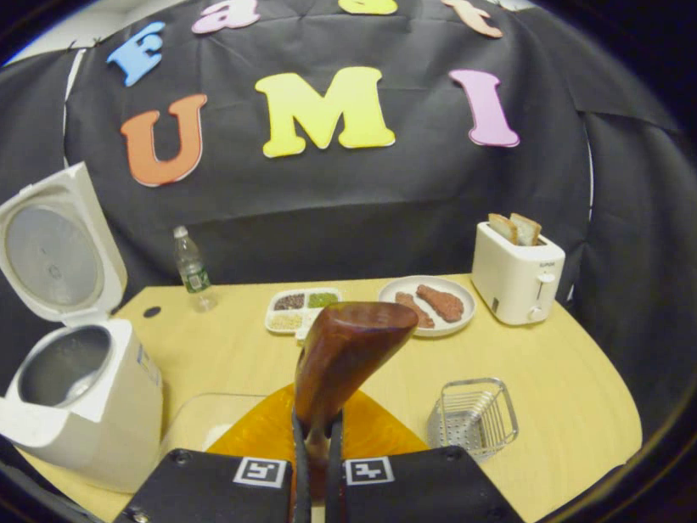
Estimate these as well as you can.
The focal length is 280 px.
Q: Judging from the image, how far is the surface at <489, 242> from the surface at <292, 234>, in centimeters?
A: 49.1 centimeters
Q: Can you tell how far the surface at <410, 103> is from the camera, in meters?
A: 0.626 meters
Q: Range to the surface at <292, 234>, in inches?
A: 28.5 inches
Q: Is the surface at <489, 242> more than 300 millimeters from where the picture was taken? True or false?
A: true
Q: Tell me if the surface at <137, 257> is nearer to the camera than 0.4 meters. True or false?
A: false
